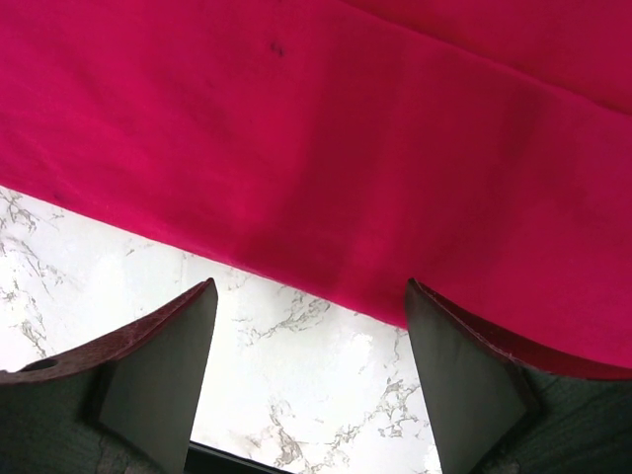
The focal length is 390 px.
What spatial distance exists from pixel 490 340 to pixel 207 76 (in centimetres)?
12.3

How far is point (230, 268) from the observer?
176mm

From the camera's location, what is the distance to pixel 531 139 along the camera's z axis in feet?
0.416

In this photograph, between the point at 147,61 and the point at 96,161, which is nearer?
the point at 147,61

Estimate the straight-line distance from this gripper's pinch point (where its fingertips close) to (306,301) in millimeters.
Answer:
28

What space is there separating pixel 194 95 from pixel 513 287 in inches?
5.57

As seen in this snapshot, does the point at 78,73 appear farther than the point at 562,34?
Yes

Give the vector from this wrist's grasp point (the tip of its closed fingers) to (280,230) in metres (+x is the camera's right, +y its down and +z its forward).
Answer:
(-0.012, -0.024, 0.008)

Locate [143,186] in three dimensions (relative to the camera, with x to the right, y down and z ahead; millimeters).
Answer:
(-71, -22, 161)

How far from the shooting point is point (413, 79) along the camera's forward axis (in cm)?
12.6

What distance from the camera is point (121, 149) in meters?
0.156

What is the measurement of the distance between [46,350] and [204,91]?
0.188 m

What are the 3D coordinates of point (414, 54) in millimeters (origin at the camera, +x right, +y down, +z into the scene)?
(32, -59, 123)

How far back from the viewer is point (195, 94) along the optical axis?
141 mm

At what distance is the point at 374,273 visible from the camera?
0.158 m

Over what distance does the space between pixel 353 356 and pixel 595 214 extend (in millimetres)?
115

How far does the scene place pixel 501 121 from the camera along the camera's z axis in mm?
127

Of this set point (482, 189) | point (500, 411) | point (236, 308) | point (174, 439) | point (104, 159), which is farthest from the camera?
point (236, 308)

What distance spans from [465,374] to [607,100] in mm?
97

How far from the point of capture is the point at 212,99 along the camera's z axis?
14.1 cm

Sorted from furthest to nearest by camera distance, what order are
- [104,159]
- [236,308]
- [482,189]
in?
[236,308] > [104,159] > [482,189]

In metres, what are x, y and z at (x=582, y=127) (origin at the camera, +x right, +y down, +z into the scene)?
(0.086, -0.035, 0.122)

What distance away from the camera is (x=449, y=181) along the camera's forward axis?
0.138 metres

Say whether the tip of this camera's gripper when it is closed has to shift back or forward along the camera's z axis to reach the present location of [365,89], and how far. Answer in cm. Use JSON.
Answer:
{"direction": "back", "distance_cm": 1.9}

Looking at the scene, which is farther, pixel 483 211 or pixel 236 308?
pixel 236 308

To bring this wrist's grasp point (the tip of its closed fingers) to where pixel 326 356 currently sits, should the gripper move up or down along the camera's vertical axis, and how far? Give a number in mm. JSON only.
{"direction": "down", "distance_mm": 37}

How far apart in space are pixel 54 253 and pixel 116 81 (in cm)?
9.9
